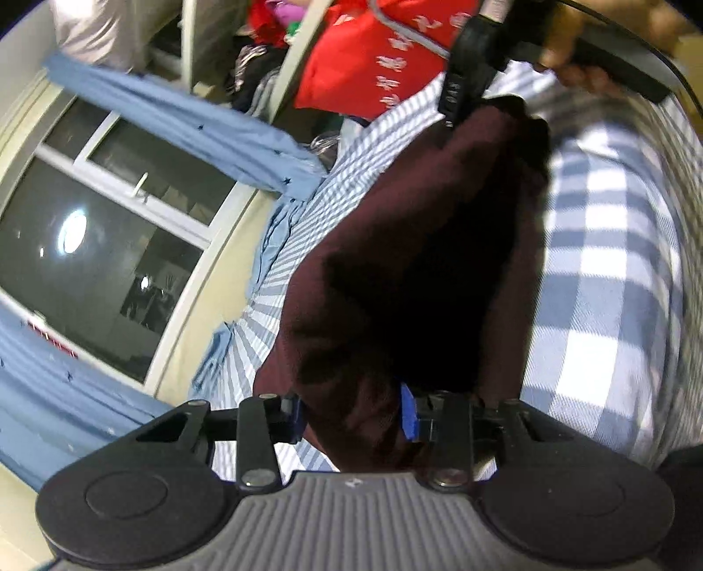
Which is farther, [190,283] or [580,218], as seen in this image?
[190,283]

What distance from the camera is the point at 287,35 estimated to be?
2.739 feet

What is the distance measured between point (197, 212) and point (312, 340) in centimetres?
162.5

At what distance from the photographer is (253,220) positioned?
1499 mm

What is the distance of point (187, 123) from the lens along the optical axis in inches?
45.27

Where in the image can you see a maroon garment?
[418, 264]

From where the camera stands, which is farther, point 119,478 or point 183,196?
point 183,196

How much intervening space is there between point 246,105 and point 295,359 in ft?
4.917

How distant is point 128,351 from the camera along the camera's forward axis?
53.14 inches

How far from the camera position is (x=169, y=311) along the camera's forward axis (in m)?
1.442

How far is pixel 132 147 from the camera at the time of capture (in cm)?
131.2

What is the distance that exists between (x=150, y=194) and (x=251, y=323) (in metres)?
1.017

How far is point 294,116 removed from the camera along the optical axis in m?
1.331

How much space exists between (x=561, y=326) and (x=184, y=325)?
1.558 m

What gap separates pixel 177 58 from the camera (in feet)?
3.512

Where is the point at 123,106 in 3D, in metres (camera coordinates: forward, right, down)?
(1.041, -1.130, -0.959)

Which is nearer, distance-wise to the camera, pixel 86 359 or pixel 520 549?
pixel 520 549

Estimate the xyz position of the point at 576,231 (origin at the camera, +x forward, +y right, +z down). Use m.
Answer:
(0.153, 0.127, -0.042)
